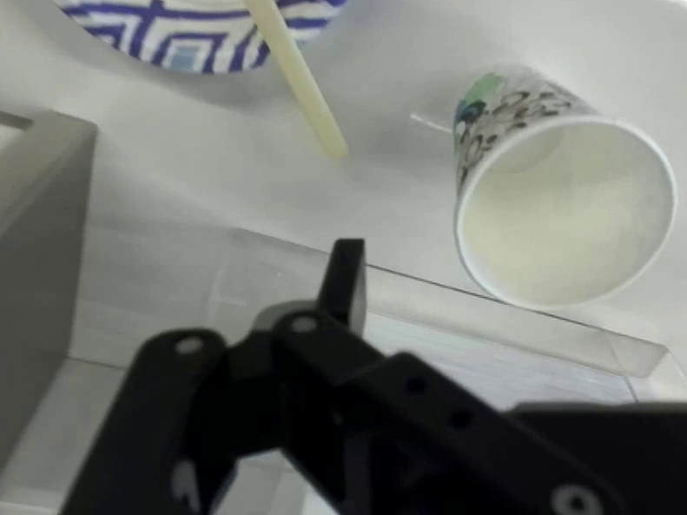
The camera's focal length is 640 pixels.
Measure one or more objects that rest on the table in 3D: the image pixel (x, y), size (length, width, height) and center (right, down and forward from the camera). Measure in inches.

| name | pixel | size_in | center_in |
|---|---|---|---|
| white paper cup | [562, 202] | [3.3, 3.3, 4.3] | [3.5, -1.8, 11.3] |

